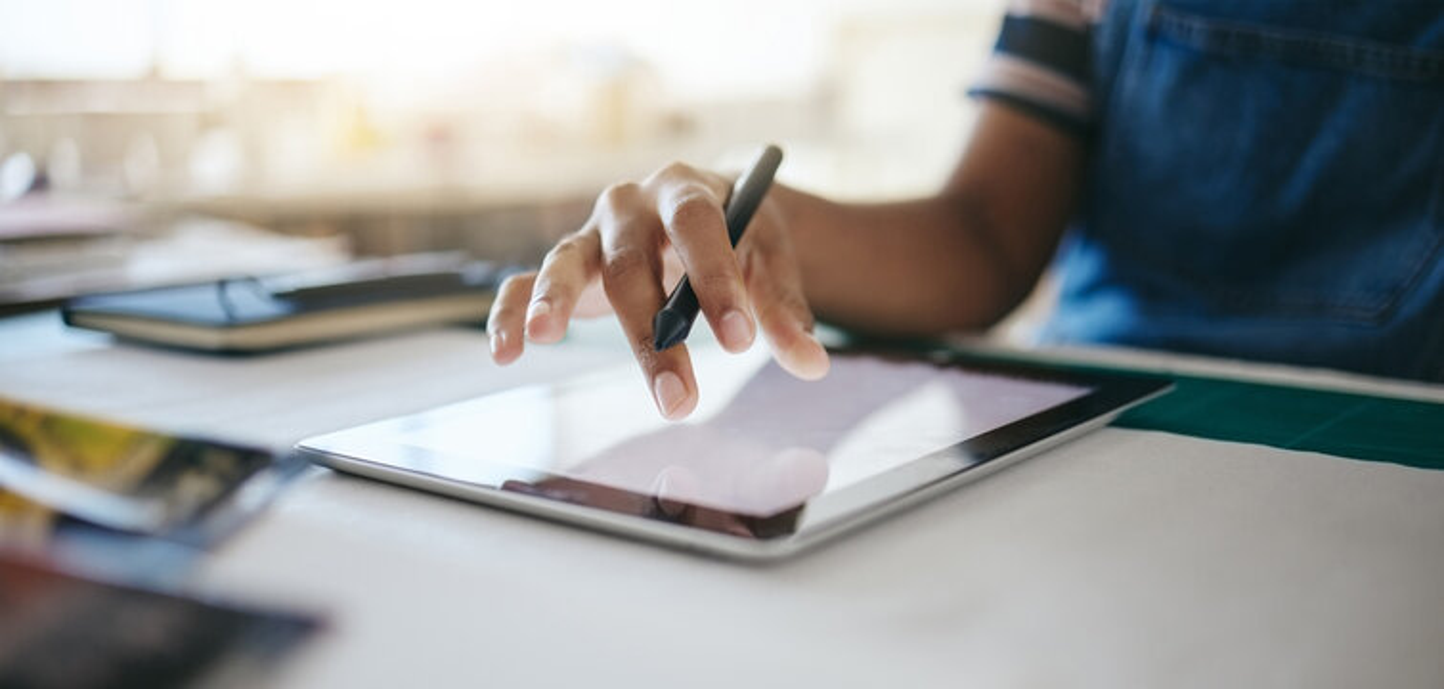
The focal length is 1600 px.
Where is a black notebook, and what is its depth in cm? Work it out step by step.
Pixel: (291, 307)
Edge pixels: (65, 322), (494, 291)
Size in the image = sqrt((494 - 65)^2 + (322 - 291)^2) = 430 px
Actual size: about 20.4 cm
Depth = focal length * actual size / size in the image = 1600 * 20.4 / 430 = 75.9 cm
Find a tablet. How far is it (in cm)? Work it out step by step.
Pixel: (735, 448)
Edge pixels: (299, 448), (1163, 387)
Size in the image = sqrt((1163 - 299)^2 + (448 - 387)^2) = 866 px
Actual size: about 27.8 cm
Depth = focal length * actual size / size in the image = 1600 * 27.8 / 866 = 51.4 cm
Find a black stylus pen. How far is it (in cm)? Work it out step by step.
Pixel: (737, 224)
Edge pixels: (656, 349), (777, 148)
Size in the image = sqrt((777 - 656)^2 + (349 - 148)^2) = 235 px
Actual size: about 9.1 cm
Depth = focal length * actual size / size in the image = 1600 * 9.1 / 235 = 62.0 cm
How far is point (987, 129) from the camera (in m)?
0.975
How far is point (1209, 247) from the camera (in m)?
0.891
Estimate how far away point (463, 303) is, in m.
0.812
